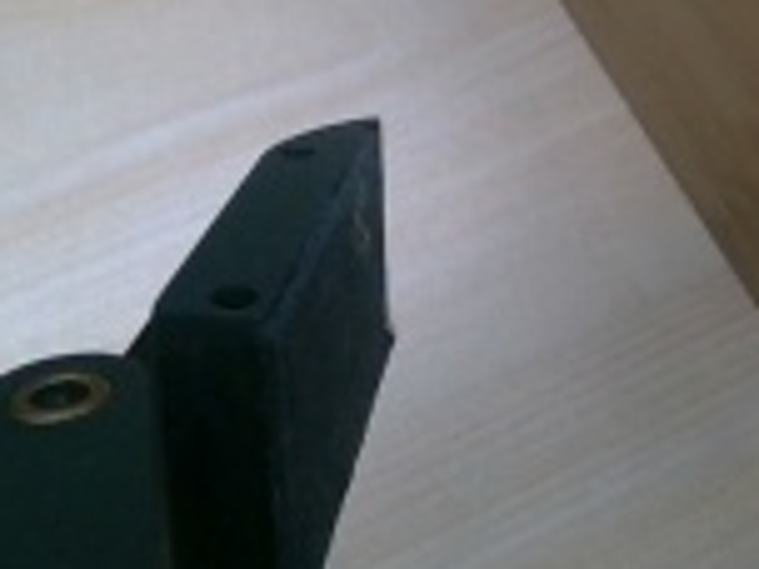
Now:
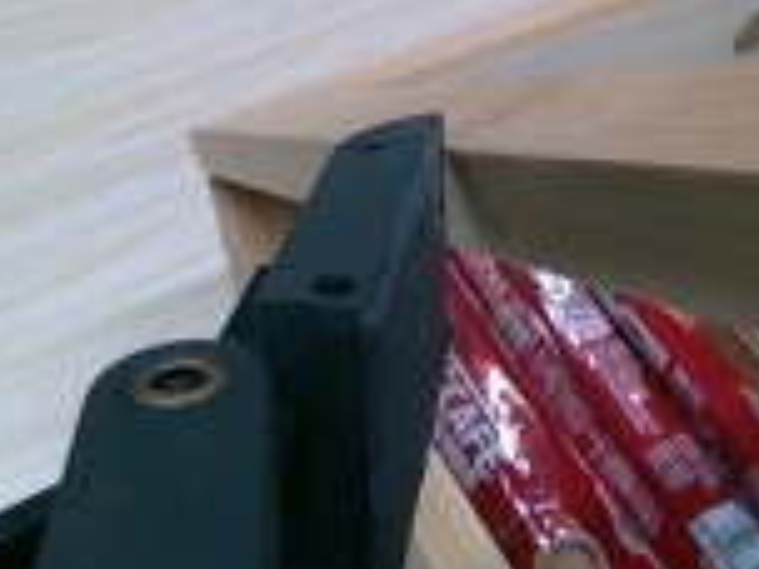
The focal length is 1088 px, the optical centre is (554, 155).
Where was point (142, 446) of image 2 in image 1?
on the gripper
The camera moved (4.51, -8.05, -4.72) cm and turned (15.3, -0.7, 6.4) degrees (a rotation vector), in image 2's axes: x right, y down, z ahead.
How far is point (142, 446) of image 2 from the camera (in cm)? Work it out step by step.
In image 1: it moves with the camera, so can't triangulate
Depth ≈ 6.4 cm
